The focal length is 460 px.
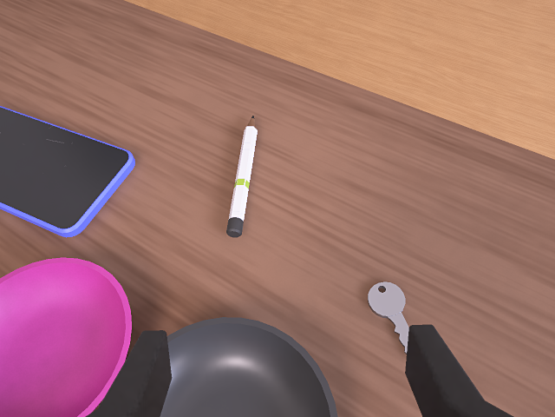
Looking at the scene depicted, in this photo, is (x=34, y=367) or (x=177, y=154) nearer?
(x=34, y=367)

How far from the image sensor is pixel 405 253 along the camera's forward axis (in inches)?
10.12

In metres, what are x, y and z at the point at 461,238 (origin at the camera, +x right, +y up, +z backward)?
(0.104, -0.017, -0.259)

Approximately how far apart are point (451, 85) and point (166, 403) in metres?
1.649

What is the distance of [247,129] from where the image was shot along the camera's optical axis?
1.015ft

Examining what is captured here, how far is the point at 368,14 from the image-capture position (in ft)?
6.257

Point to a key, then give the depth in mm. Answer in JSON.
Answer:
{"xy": [390, 307], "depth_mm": 237}

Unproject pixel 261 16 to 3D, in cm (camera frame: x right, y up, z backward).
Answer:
(-6.8, 81.6, -196.3)

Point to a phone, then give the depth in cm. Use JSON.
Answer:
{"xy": [56, 173], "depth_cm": 30.1}

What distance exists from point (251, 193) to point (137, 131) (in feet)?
0.338

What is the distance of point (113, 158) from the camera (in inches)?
12.00

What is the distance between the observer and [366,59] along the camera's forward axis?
174.8cm

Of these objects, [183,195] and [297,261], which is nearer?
[297,261]

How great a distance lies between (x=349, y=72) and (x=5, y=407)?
1.656 metres

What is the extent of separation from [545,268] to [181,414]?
200 millimetres

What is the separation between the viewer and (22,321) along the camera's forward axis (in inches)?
9.73

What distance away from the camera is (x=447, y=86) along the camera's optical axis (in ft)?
5.348

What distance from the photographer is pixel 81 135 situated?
32.0 cm

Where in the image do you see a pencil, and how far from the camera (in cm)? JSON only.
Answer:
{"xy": [242, 181], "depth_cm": 28.5}

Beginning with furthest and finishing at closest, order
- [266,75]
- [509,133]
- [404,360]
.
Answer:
[509,133]
[266,75]
[404,360]

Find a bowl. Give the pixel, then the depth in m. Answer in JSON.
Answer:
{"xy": [60, 338], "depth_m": 0.241}
